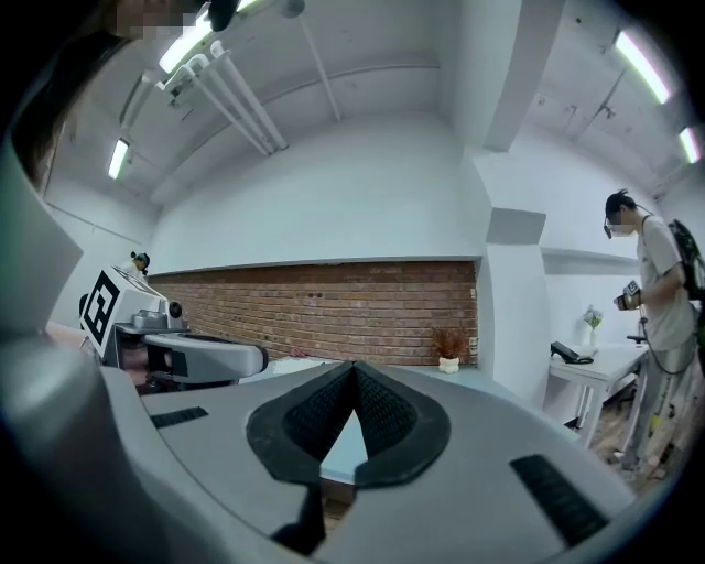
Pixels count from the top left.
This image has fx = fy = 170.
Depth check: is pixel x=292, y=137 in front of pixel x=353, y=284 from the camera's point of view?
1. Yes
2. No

2

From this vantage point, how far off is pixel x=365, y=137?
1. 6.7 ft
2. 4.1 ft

2

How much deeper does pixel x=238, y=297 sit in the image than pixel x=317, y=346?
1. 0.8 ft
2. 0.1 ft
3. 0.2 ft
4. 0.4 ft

1

